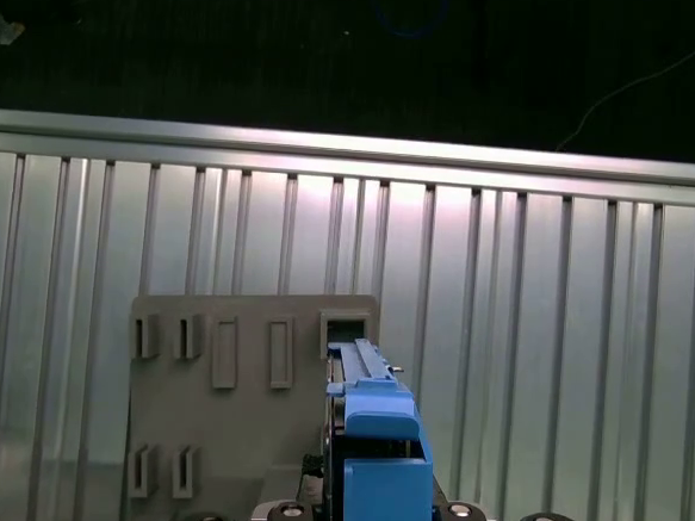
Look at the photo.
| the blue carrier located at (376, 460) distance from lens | 11.1 centimetres |
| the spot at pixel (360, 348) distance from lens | 20.2 centimetres |
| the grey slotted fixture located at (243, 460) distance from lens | 38.3 centimetres |
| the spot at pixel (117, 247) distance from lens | 39.8 centimetres |
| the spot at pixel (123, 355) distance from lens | 39.4 centimetres |
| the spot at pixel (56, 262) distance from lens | 39.6 centimetres |
